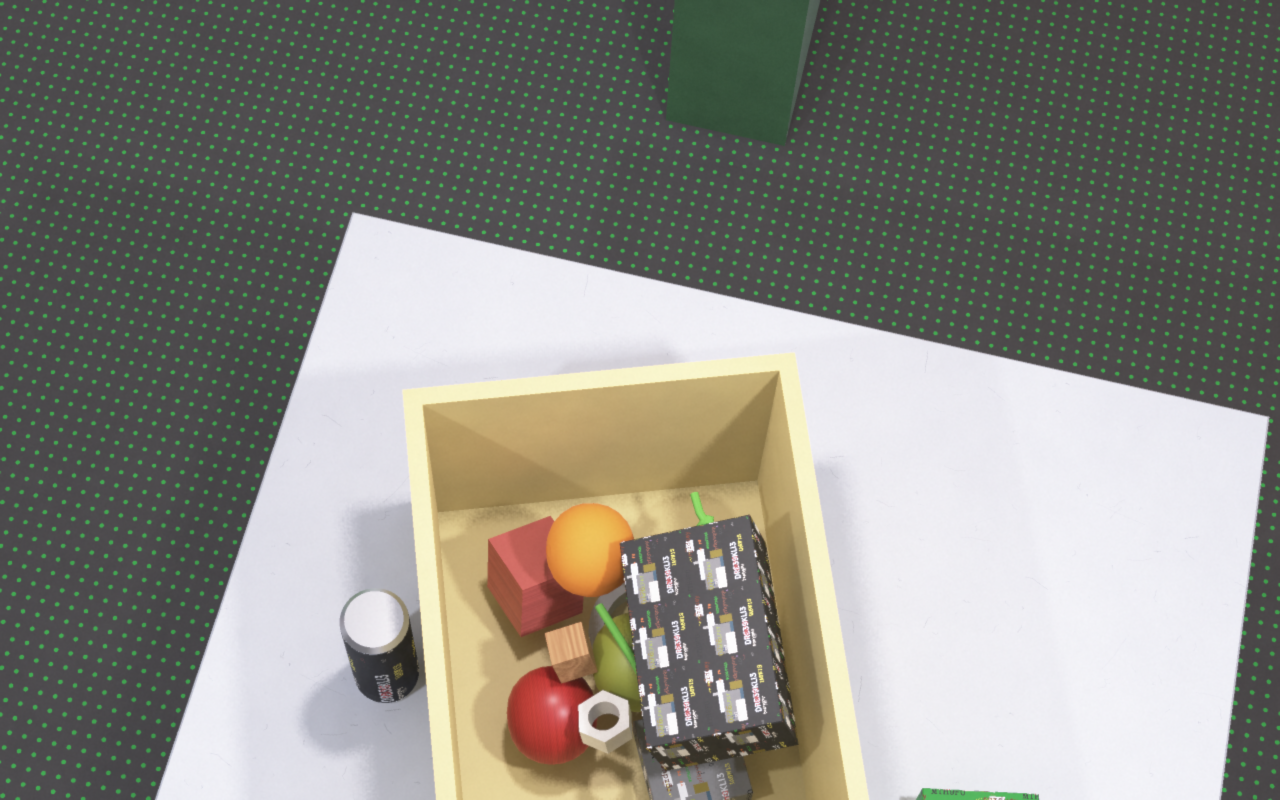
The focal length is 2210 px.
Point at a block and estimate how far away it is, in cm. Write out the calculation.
Position in the image: (528, 579)
Opposite edges: (511, 530), (549, 625)
Size in the image = sqrt((549 - 511)**2 + (625 - 530)**2) = 102 px
True size ~ 8.2 cm
Distance = focal length * true size / size in the image = 2210 * 8.2 / 102 = 177.7 cm
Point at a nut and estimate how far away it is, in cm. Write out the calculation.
Position in the image: (601, 708)
Opposite edges: (605, 691), (605, 752)
Size in the image = 752 - 691 = 61 px
True size ~ 4.8 cm
Distance = focal length * true size / size in the image = 2210 * 4.8 / 61 = 173.9 cm
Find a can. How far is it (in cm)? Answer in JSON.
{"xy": [380, 645], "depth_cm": 167.3}
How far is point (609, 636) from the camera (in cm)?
172.1
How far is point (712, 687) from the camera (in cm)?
161.1
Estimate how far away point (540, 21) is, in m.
2.905
